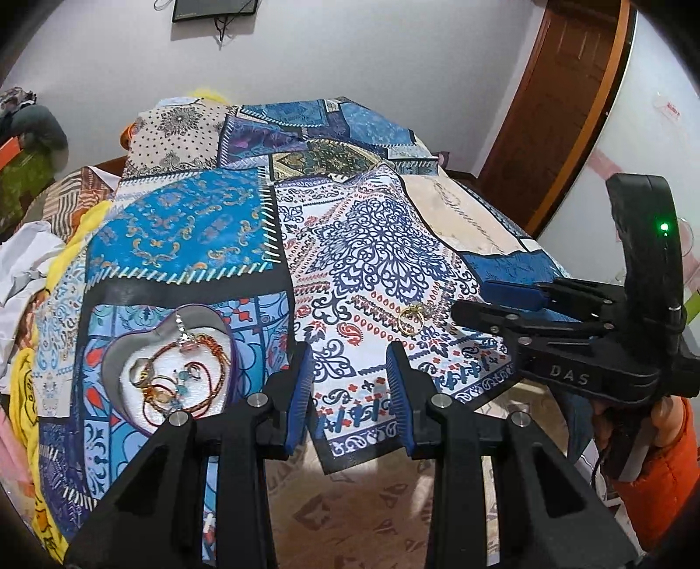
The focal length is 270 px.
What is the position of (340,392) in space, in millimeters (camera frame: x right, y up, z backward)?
(-6, -61, -140)

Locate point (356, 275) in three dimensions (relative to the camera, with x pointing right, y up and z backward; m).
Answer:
(0.004, 0.005, -0.198)

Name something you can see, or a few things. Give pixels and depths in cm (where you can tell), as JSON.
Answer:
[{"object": "gold ring", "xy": [411, 320]}, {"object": "patchwork bedspread", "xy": [372, 263], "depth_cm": 20.8}, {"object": "wooden door", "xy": [560, 101]}, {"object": "heart-shaped purple jewelry box", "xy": [168, 377], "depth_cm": 13.3}]

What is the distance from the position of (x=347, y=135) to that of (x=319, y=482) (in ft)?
2.35

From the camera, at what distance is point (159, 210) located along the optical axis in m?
0.25

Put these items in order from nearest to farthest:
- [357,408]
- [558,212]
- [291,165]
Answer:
1. [357,408]
2. [291,165]
3. [558,212]

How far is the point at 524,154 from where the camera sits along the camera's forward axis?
1474mm

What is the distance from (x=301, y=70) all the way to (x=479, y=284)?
1.44m

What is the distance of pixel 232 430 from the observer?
6.3 cm

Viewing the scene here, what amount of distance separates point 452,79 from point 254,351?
6.427 ft

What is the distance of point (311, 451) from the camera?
0.11 meters

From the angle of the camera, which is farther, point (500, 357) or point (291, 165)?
point (291, 165)

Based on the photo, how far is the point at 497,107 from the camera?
157.9cm

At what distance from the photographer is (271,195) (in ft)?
0.98

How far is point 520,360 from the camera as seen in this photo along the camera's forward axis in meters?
0.10

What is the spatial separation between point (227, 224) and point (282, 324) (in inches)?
5.33

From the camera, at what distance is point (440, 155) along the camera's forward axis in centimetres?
153.9

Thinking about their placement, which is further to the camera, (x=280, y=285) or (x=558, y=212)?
(x=558, y=212)
